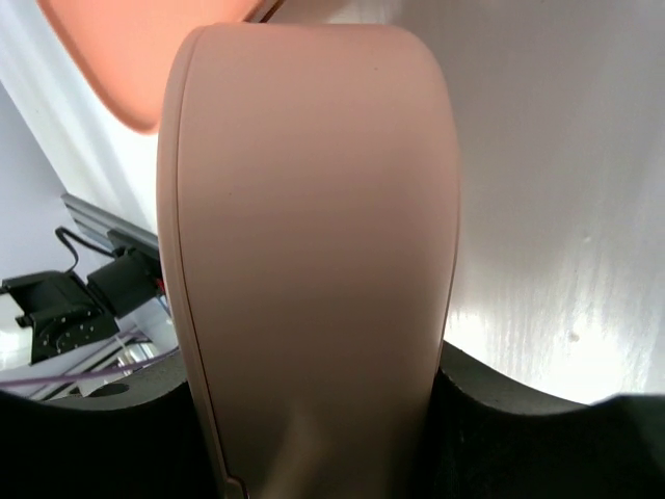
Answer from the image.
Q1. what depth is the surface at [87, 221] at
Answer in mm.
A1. 628 millimeters

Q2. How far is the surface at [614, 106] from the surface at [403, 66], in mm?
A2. 65 millimeters

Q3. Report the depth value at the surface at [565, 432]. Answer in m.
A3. 0.07 meters

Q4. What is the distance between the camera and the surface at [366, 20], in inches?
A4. 5 inches

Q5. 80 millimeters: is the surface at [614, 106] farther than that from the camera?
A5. yes

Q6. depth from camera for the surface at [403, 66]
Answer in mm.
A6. 78 millimeters

